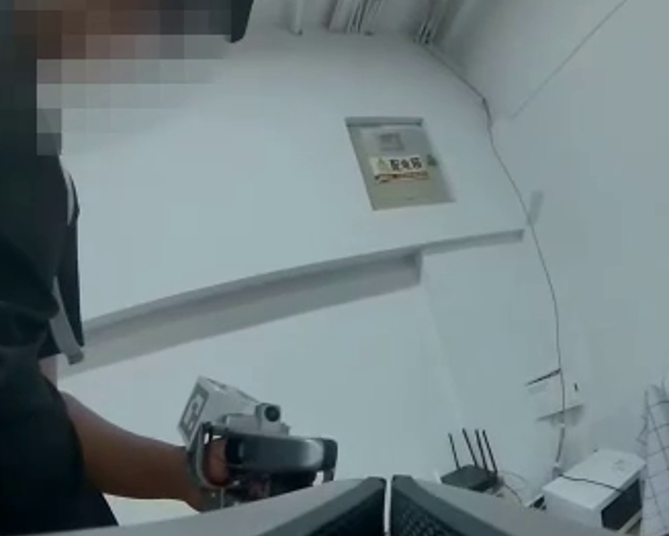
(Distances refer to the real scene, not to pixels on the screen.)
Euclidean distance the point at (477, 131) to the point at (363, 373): 1.55 m
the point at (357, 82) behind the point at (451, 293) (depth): 0.31 m
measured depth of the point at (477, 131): 1.72 m
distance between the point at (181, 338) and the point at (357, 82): 1.60 m
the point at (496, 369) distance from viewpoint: 1.30 m
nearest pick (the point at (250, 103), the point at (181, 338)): The point at (181, 338)
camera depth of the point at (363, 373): 1.31 m
